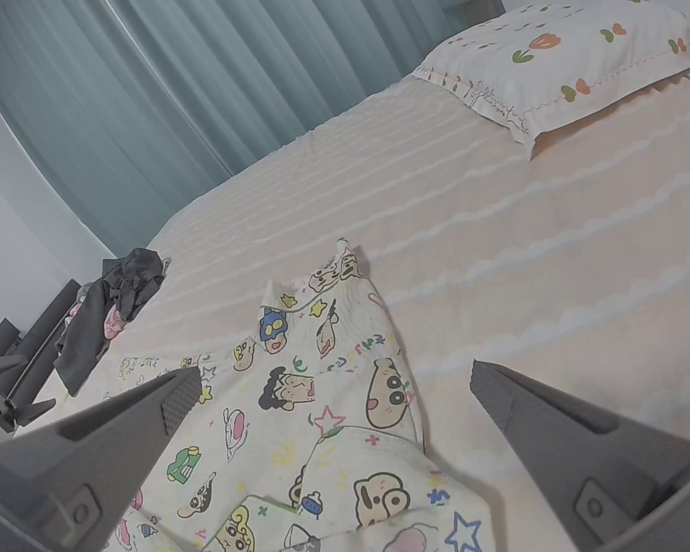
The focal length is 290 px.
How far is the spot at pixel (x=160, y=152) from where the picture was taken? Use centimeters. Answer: 150.6 centimeters.
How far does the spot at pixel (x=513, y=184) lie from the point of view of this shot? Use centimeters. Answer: 29.4 centimeters.
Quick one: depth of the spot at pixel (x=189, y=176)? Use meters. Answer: 1.624 meters.
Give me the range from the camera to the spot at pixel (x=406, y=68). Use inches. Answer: 47.6 inches.
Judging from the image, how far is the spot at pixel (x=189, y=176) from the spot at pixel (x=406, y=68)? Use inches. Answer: 57.5 inches.
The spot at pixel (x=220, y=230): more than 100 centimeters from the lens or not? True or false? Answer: False.
